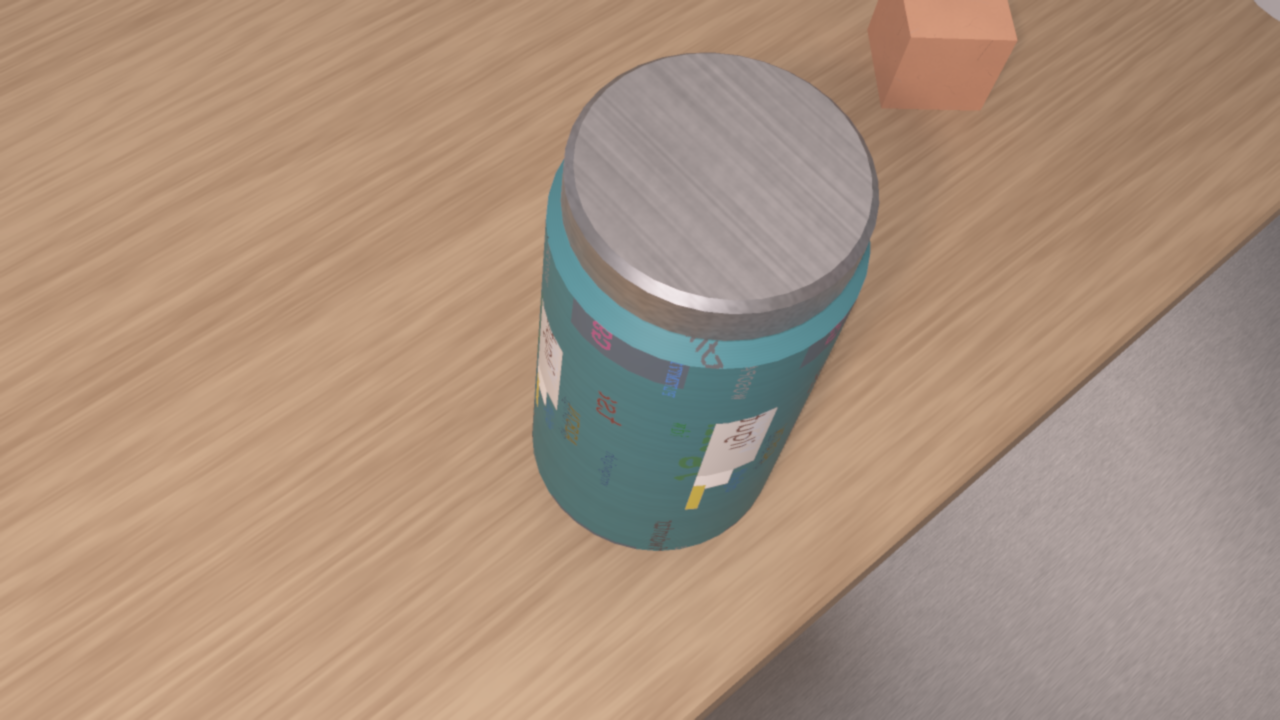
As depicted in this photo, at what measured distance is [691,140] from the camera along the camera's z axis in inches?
10.53

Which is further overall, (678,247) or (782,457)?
(782,457)

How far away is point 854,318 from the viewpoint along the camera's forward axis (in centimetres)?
41.7

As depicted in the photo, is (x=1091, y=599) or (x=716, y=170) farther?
(x=1091, y=599)

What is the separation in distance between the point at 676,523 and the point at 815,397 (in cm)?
7.8

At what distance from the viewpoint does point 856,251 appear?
259mm

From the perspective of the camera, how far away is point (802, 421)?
397mm

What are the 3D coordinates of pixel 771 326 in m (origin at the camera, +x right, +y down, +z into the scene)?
(0.027, -0.007, 0.259)

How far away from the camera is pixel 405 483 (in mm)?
374

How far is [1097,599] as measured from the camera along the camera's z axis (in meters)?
1.217

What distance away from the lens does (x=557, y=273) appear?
10.77 inches

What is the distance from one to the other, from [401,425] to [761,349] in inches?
6.05

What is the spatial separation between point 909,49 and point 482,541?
22.0 cm

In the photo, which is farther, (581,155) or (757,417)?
(757,417)

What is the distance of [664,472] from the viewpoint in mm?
315

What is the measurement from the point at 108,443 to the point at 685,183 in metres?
0.206

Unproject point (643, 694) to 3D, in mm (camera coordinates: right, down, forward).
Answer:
(1, 93, 352)

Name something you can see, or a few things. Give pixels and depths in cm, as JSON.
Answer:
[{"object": "jar", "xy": [692, 291], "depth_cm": 25.0}]
